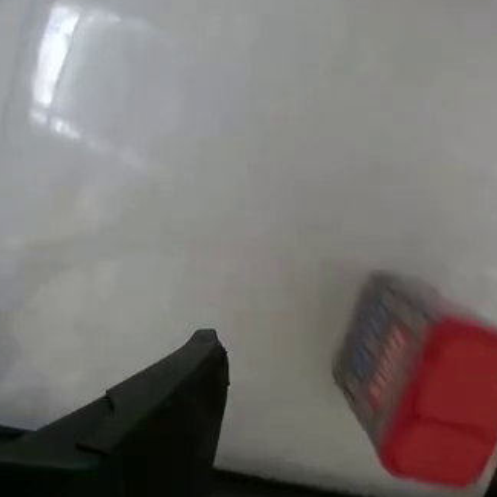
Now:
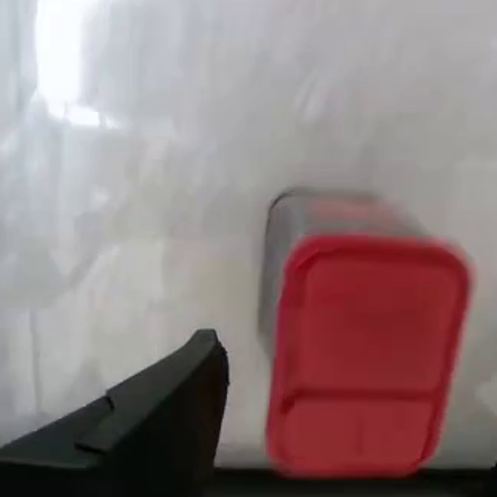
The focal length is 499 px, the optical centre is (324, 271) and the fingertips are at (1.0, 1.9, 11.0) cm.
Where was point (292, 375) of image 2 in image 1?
[416, 403]
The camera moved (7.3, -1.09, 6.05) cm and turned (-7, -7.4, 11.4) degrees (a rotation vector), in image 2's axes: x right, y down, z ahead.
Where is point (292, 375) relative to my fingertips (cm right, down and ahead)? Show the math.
In image 1: (416, 403)
Lens distortion: small
Without the rotation = (416, 403) rotated by (7, 7.4, -11.4) degrees = (500, 316)
Parallax in x = 500 - 292 = 208 px
Pixels from centre = 500 - 324 = 176 px
Depth = (focal length * move right - pixels from centre * move ahead) / parallax = (499 * 7.3 - 176 * 6.05) / 208 = (3642.7 - 1064.8) / 208 = 2577.9 / 208 = 12.4 cm
Right of the camera = (x - centre x) * depth / focal length = (292 - 324) * 12.4 / 499 = -0.8 cm
Down from the camera = (y - centre y) * depth / focal length = (375 - 271) * 12.4 / 499 = 2.6 cm
Offset = (right, down, depth) - fingertips = (-0.8, 2.6, 12.4) - (1.0, 1.9, 11.0) = (-1.8, 0.7, 1.4) cm
Is that point where the fingertips would close? maybe
